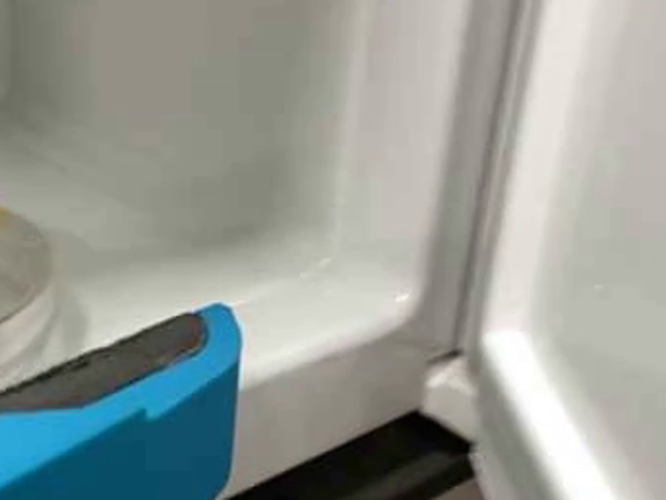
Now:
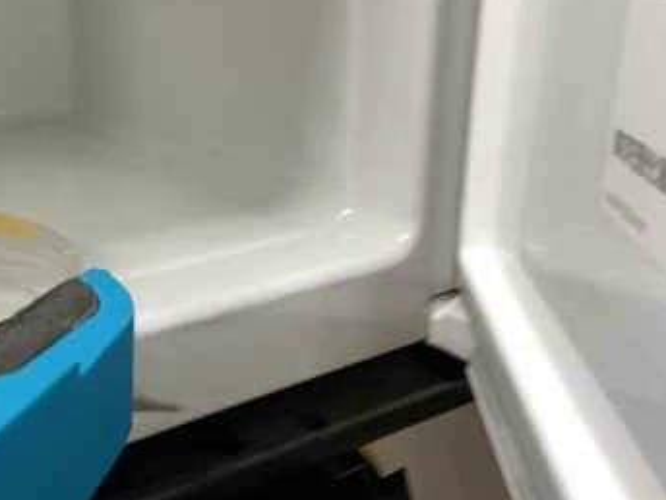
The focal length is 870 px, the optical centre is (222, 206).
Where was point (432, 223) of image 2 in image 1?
[438, 281]
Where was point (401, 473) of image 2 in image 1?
out of view
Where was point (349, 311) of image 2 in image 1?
[339, 382]
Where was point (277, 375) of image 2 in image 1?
[254, 459]
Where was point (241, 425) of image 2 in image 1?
out of view
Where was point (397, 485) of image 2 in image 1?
out of view
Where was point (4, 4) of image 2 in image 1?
out of view
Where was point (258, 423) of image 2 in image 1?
out of view
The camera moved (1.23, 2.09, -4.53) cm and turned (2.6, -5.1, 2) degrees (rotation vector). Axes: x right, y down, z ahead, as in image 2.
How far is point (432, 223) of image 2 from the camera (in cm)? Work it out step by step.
Match in image 1: (438, 281)
Lens distortion: small
Without the rotation = (438, 281) rotated by (-2.6, 5.1, -2) degrees = (527, 314)
Shift in x = 527 − 432 = 95 px
Pixels from centre = 527 − 222 = 305 px
Depth = (focal length × move right − pixels from centre × move ahead) / shift = (870 × 1.23 − 305 × (-4.53)) / 95 = (1070.1 − (-1381.65)) / 95 = 2451.75 / 95 = 25.8 cm
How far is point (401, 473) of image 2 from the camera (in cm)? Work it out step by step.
Match in image 1: out of view, so can't triangulate
Depth ≈ 27.1 cm
